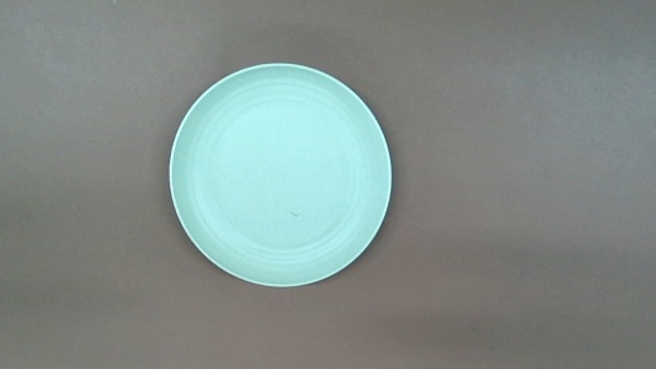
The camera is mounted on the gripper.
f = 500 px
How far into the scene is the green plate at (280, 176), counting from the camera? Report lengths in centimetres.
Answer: 52.2
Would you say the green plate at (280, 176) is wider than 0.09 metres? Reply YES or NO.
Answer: YES
